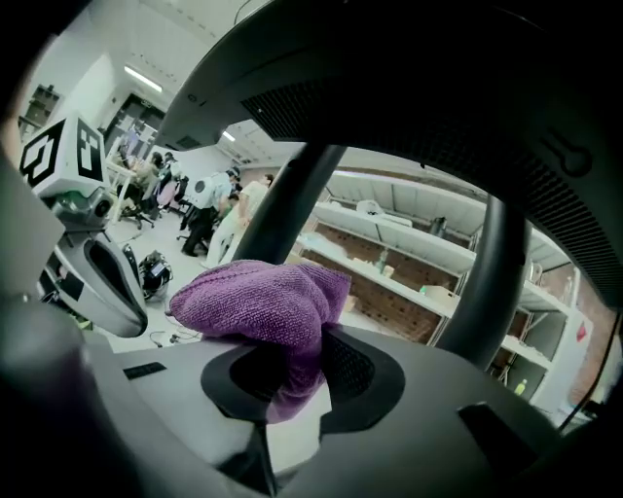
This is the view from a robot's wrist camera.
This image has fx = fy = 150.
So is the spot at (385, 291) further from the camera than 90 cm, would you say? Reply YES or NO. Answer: YES
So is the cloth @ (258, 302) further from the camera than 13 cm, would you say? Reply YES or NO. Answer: NO
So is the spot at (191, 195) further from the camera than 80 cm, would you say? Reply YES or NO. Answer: YES
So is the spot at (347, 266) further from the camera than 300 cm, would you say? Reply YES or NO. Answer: NO
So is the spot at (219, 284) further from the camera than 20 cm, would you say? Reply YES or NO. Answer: NO
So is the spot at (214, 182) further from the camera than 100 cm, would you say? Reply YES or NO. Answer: YES
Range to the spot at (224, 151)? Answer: 419 cm
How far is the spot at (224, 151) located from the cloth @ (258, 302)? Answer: 612 cm
